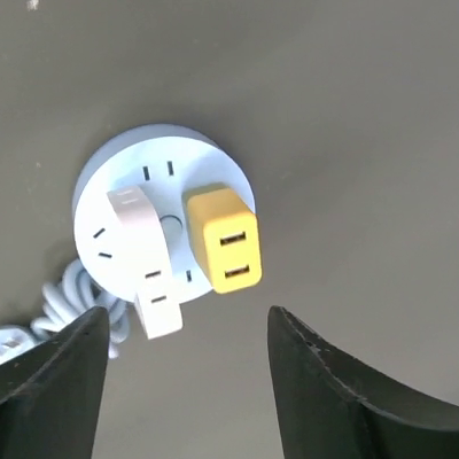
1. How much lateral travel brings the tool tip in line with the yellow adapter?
0.015 metres to the right
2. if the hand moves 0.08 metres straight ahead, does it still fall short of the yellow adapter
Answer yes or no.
No
